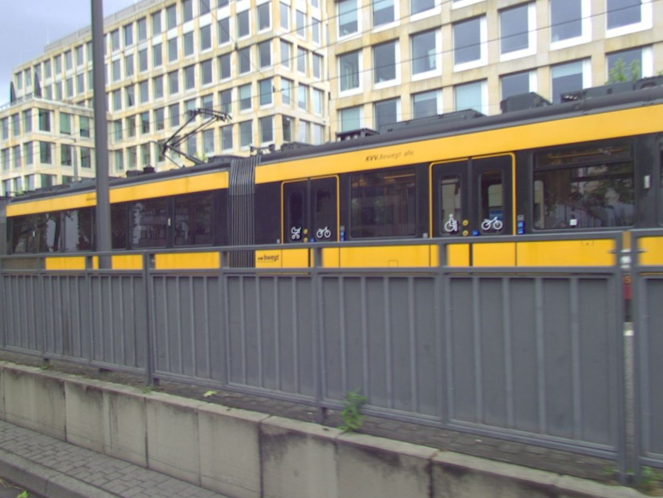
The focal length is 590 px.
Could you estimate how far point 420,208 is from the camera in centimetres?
1141

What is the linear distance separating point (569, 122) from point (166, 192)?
32.0 feet

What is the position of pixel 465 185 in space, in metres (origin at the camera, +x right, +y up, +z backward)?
(2.84, 1.34, -13.31)

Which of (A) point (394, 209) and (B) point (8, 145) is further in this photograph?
(B) point (8, 145)

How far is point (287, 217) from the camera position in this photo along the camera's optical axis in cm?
1311

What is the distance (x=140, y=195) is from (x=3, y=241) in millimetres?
8377

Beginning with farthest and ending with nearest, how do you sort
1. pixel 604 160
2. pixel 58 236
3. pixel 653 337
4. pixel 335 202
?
pixel 58 236, pixel 335 202, pixel 604 160, pixel 653 337

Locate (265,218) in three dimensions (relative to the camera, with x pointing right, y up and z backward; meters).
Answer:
(-1.53, 0.68, -13.43)

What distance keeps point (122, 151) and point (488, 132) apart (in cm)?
6872

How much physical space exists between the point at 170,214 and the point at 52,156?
59808 millimetres

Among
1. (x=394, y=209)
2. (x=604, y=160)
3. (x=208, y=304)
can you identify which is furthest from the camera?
(x=394, y=209)

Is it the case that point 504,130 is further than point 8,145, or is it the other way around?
point 8,145

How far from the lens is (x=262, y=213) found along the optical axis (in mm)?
13492

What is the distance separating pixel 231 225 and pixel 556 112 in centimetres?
748

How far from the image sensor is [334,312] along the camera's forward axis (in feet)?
10.2

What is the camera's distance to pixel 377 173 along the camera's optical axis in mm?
11909

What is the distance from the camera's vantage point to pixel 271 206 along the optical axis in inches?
525

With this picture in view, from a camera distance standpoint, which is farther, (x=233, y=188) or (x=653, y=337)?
(x=233, y=188)

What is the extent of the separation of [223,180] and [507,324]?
40.1 feet

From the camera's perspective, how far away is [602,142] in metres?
9.78

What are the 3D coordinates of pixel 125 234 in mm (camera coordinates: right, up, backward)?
(-6046, 404, -16734)

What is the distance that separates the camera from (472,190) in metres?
13.2

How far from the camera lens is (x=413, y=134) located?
38.1 ft
